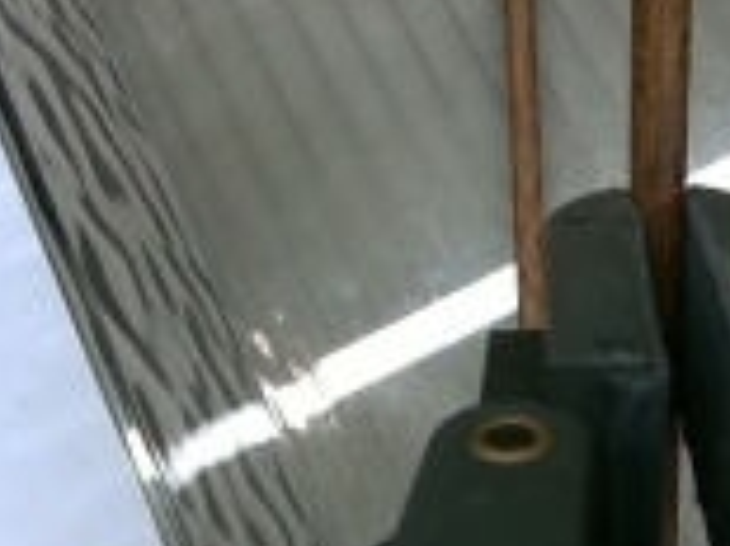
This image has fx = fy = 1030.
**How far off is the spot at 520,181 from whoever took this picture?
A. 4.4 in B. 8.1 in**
B

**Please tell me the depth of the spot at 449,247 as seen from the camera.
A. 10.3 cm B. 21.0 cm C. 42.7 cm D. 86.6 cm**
B

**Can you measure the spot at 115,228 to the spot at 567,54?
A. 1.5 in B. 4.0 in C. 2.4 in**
B

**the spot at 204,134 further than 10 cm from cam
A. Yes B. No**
A

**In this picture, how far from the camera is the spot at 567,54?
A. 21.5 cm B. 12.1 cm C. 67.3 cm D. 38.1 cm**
A

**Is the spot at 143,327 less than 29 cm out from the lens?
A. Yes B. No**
A

